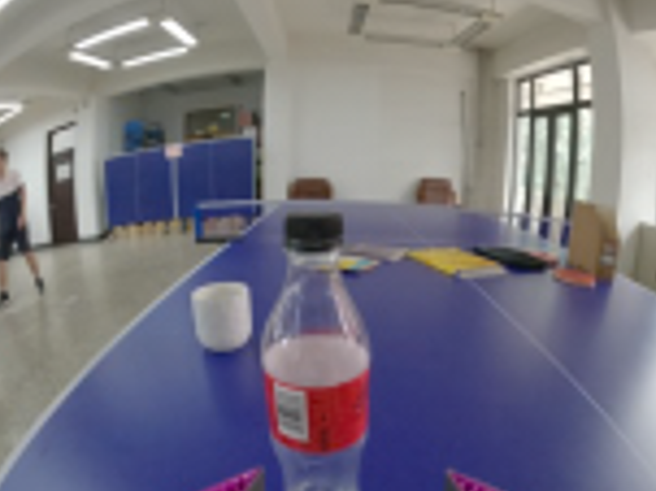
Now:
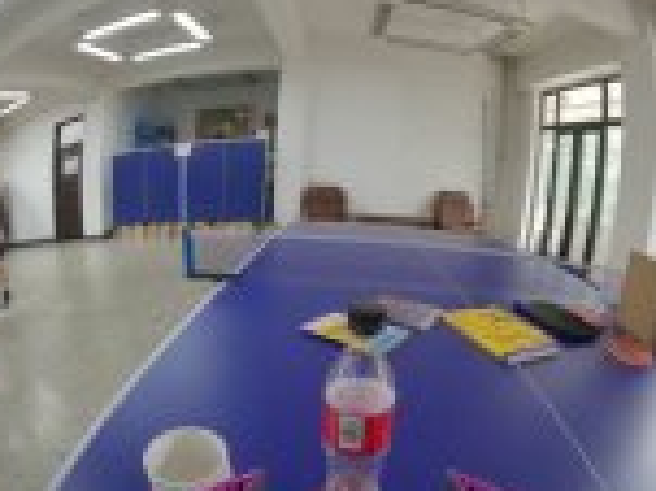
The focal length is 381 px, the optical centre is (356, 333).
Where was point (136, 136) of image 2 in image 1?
[127, 141]
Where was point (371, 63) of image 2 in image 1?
[351, 59]
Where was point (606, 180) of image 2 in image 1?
[579, 159]
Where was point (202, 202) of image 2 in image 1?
[193, 200]
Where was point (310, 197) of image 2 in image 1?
[297, 190]
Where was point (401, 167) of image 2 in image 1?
[384, 157]
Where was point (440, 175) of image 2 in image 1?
[422, 164]
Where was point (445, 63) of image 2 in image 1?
[422, 56]
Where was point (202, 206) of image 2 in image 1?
[193, 204]
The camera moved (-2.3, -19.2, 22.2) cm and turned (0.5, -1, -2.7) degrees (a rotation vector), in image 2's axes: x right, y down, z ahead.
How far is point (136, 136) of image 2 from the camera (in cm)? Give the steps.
Match in image 1: (127, 141)
Lens distortion: too large to triangulate
Estimated depth ≈ 650.8 cm
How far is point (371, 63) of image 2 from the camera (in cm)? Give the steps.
Match in image 1: (351, 59)
Lens distortion: too large to triangulate
Estimated depth ≈ 515.7 cm
